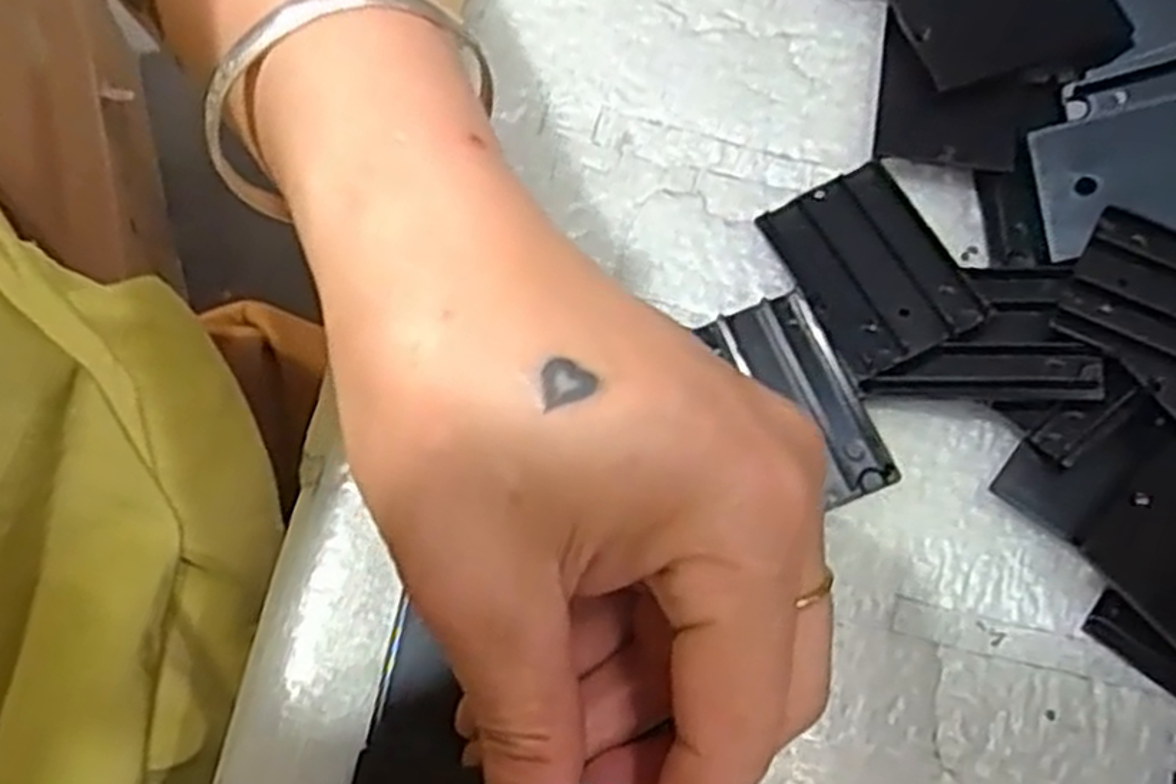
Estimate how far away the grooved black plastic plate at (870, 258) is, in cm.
26.2
